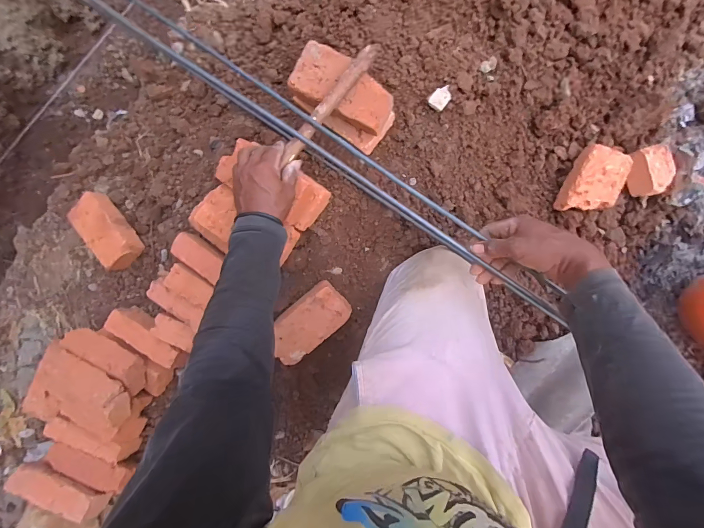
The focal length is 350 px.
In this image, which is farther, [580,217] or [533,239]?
[580,217]

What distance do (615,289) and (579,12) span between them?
50.5 centimetres

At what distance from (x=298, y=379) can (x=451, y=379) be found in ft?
1.188

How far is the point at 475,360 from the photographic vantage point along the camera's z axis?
1.544 feet

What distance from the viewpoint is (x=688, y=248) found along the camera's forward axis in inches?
27.66

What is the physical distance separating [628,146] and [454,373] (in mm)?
565

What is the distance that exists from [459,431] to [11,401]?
2.903 feet

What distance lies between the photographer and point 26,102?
0.903 m

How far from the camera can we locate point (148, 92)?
740mm

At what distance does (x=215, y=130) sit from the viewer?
666mm

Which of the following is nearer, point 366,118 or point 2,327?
point 366,118

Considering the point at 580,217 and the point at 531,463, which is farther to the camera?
the point at 580,217

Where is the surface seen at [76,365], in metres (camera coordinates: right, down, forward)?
(-0.469, 0.174, 0.593)

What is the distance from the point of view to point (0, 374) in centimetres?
72.2

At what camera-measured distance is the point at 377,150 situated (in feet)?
1.984

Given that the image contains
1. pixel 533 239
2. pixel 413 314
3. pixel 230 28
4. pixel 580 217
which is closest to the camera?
pixel 533 239

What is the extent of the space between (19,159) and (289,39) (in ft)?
2.779

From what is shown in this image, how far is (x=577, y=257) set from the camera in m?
0.385

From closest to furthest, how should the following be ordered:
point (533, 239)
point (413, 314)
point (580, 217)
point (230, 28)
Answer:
point (533, 239) → point (413, 314) → point (580, 217) → point (230, 28)

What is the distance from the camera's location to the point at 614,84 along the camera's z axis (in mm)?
639

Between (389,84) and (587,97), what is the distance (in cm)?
38.7

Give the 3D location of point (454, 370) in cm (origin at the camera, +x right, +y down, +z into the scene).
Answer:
(13.3, 13.9, 45.5)

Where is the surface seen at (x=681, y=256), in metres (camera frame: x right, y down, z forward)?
(0.669, -0.015, 0.707)
